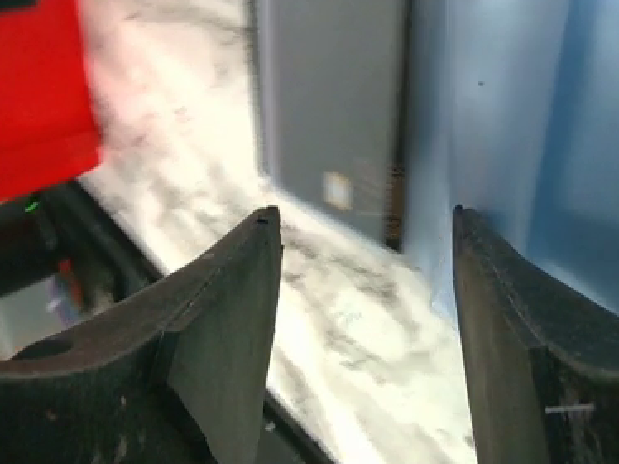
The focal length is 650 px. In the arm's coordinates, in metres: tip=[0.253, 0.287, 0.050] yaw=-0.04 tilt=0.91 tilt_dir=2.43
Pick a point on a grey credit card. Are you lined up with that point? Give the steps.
Grey credit card: pixel (336, 19)
Going straight down, the gripper lands at: (437, 190)
Offset right in the image ≈ -0.032 m
Offset up in the image ≈ 0.040 m
Image right, in the arm's axes = (cos(yaw), sin(yaw)) = (cos(-0.04), sin(-0.04)) = (0.999, -0.040)
Image up, in the arm's axes = (-sin(yaw), cos(yaw)) = (0.040, 0.999)
Move = offset right × image right + offset up × image up = -0.032 × (0.999, -0.040) + 0.040 × (0.040, 0.999) = (-0.030, 0.041) m
Target = tip + move = (0.253, 0.287) + (-0.030, 0.041) = (0.223, 0.328) m
Distance to move = √((-0.030)² + 0.041²) = 0.051 m
Lined up (within 0.02 m)? 0.051 ≥ 0.02, so no
